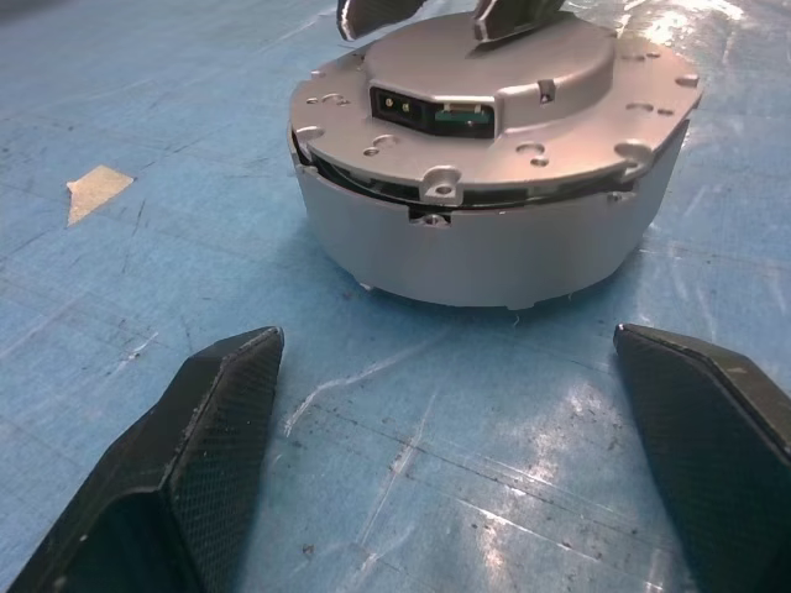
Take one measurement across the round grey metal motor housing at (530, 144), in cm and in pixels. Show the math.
True span ≈ 8.7 cm
Opposite edges: (309, 220), (698, 87)
Span in the image = √((698 − 309)² + (220 − 87)²) = 411 px
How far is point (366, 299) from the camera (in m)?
0.124
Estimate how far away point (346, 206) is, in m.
0.097
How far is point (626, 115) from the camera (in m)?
0.093
